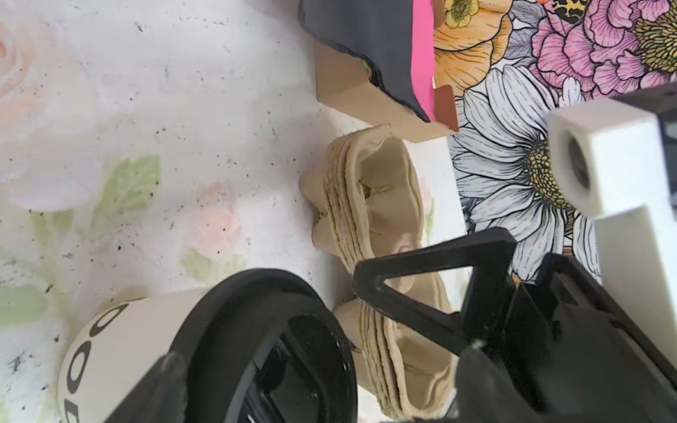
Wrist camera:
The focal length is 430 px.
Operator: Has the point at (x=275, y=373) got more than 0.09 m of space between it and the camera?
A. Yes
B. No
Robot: A.
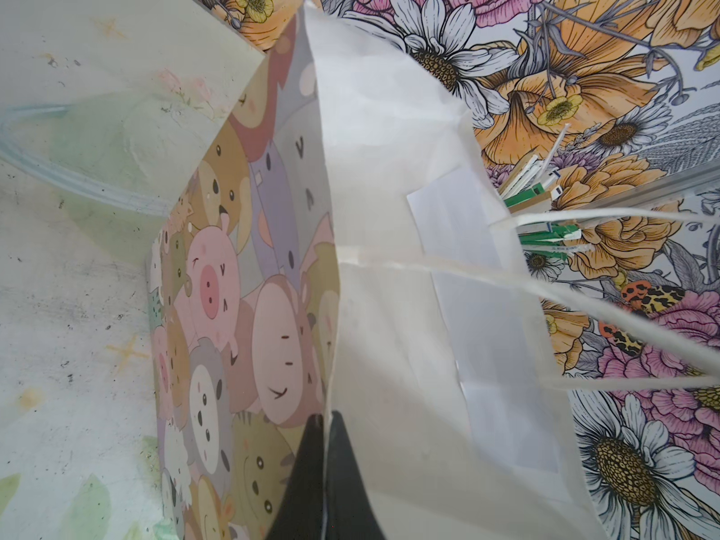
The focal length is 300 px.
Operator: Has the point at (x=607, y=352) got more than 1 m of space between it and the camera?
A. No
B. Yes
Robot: A.
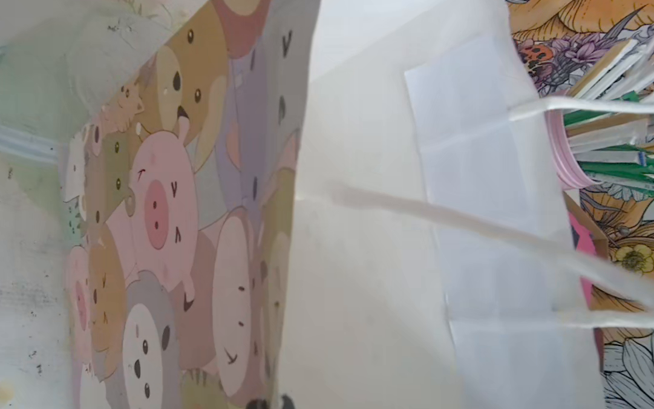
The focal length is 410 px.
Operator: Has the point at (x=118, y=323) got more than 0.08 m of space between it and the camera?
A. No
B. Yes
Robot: B.
